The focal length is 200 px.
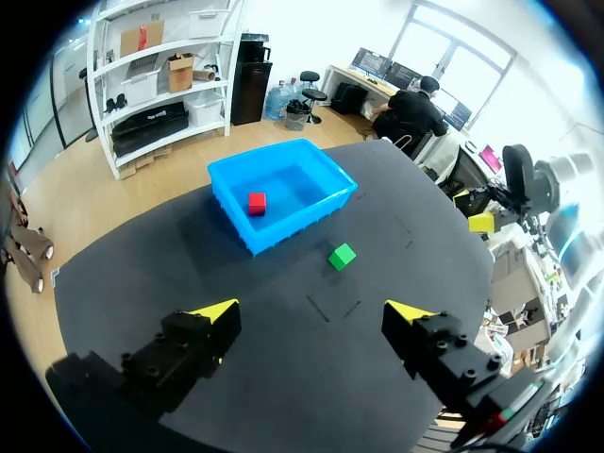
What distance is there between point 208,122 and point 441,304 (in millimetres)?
1913

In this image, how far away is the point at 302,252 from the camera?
1.099ft

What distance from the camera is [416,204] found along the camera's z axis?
20.74 inches

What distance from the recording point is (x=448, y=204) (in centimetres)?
61.2

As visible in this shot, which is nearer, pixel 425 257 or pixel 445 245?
pixel 425 257

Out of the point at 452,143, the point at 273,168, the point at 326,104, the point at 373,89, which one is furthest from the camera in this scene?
the point at 326,104

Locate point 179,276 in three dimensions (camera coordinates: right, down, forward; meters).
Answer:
(-0.200, 0.069, 0.249)

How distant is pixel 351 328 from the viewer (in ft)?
0.926

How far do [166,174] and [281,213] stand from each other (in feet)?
4.538

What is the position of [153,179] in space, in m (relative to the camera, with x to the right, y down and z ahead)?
(-1.191, -0.386, 1.115)

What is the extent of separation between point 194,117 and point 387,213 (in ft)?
5.503

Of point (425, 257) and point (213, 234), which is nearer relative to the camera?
point (213, 234)

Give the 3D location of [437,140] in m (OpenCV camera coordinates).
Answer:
(1.750, -1.257, 2.134)

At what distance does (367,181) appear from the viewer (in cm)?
50.8

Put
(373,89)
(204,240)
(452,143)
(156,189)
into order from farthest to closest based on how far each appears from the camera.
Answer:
(452,143) → (373,89) → (156,189) → (204,240)

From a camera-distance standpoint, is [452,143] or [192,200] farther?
[452,143]

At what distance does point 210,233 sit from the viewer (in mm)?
305

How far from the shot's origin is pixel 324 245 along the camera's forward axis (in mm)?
355

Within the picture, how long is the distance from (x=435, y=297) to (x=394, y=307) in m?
0.370

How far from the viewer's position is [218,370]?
0.194 metres

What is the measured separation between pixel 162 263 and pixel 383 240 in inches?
16.61

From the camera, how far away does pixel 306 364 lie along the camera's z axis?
0.765ft

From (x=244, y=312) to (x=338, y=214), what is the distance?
0.262 m
